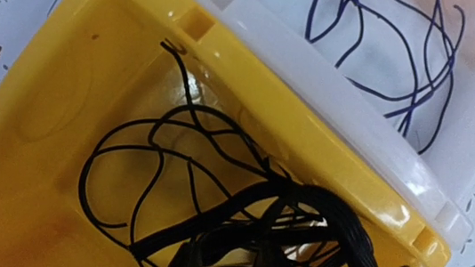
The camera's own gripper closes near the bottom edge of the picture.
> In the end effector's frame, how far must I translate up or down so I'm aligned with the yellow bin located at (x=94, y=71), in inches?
up 2.1
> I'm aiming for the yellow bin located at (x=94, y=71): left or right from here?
left
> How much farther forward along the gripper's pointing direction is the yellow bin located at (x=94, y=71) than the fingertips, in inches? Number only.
1.2
